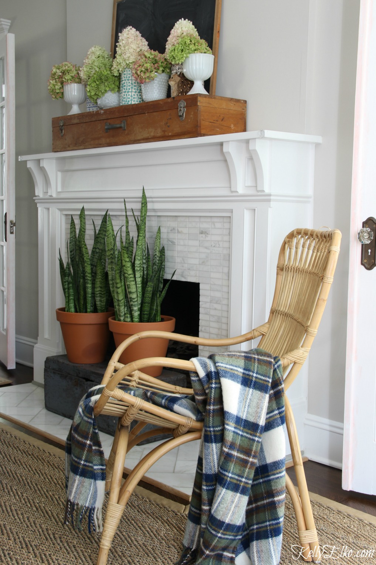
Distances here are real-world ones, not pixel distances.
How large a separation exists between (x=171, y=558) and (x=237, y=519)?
0.33 m

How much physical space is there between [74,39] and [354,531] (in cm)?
311

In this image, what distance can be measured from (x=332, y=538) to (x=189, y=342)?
2.58ft

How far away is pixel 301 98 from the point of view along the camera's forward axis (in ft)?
7.77

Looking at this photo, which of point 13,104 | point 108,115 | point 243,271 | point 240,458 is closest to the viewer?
point 240,458

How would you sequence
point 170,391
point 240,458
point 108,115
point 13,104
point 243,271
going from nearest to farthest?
point 240,458
point 170,391
point 243,271
point 108,115
point 13,104

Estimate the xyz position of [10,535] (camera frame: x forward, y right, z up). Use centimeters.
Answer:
(182, -57, -82)

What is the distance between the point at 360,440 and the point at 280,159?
1159 mm

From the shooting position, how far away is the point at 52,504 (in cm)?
204

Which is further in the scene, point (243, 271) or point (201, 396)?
point (243, 271)

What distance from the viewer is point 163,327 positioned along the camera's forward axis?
260 centimetres

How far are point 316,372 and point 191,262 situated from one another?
31.1 inches

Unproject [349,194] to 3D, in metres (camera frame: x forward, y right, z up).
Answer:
(2.33, 0.67, 0.36)

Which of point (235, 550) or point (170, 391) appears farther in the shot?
point (170, 391)

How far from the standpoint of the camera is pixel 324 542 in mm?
1800

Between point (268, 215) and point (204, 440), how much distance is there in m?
1.09

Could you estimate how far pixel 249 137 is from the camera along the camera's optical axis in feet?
7.41

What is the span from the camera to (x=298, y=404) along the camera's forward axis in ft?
8.13

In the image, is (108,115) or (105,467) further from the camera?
(108,115)

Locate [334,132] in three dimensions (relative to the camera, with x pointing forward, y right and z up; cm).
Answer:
(235, 61, 63)

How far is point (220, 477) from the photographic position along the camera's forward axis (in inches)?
59.8

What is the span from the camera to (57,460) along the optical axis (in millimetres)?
2393

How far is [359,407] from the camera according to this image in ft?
7.05
